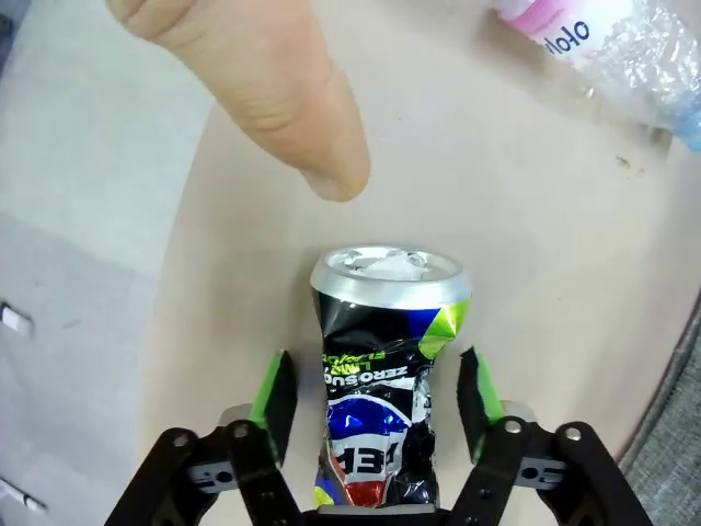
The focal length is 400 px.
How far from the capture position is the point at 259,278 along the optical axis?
0.472ft

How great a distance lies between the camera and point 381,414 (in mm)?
110

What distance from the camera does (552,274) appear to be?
0.154 meters

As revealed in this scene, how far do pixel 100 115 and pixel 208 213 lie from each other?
1.135 metres

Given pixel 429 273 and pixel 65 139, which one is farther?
pixel 65 139

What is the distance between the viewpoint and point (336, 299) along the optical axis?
10.4 cm

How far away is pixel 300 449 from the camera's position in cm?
16.1

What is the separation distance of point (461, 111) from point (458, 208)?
37mm

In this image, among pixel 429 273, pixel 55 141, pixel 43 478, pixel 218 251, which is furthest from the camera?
pixel 43 478

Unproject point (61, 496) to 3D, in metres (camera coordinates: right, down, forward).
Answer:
(-1.334, 1.035, 1.217)

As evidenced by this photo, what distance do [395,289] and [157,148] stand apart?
108.8 centimetres

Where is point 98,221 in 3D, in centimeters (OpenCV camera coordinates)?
(-76.0, -13.8, 99.6)

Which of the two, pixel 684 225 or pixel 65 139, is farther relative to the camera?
pixel 65 139

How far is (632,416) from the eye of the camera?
0.179 meters

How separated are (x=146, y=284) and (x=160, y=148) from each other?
1.293 feet

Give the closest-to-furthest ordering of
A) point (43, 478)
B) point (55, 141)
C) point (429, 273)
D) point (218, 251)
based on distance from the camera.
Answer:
point (429, 273), point (218, 251), point (55, 141), point (43, 478)

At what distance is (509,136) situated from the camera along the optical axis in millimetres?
140

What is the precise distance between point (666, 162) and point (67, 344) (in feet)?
4.868

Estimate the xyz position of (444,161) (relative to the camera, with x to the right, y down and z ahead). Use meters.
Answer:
(0.033, -0.039, 0.140)

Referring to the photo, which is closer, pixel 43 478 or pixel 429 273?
pixel 429 273

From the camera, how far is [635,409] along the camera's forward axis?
0.585 ft

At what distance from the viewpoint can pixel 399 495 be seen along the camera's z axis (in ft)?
0.380

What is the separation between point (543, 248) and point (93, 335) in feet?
4.337
